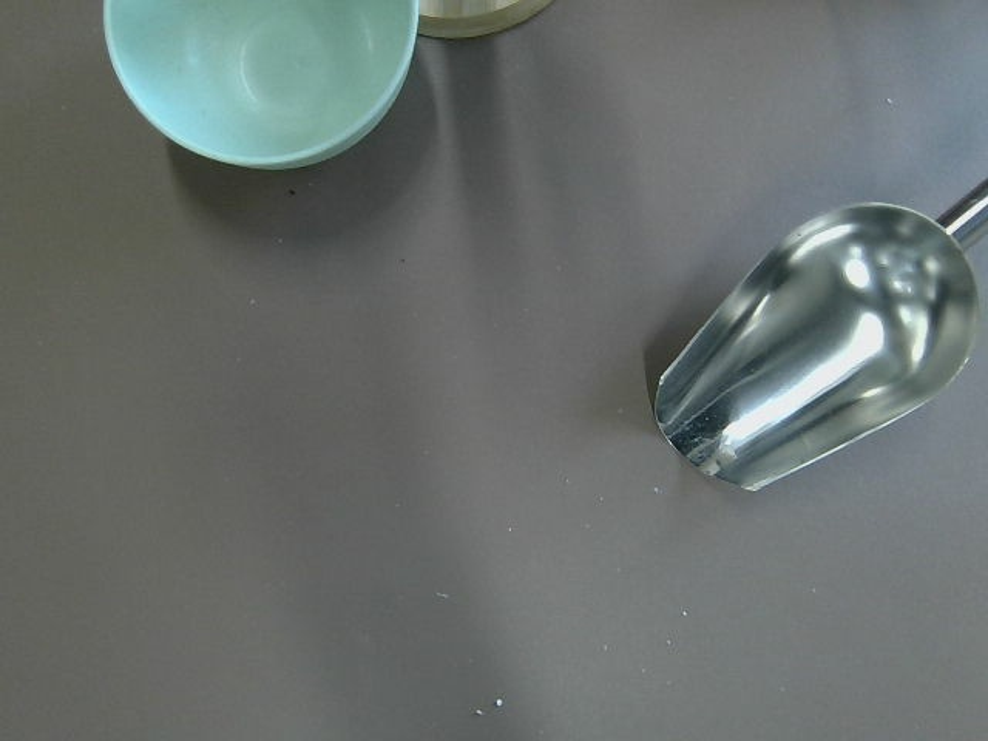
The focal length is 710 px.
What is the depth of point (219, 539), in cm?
35.7
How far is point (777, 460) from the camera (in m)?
0.329
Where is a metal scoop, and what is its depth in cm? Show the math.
Location: (852, 323)
Endpoints: (789, 236), (884, 425)
Span in pixels = √((884 − 789)² + (425 − 236)²) = 212 px
Actual span ≈ 9.5 cm
Depth = focal length × actual span ÷ span in pixels = 710 × 9.5 ÷ 212 = 31.8 cm
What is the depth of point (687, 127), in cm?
35.3
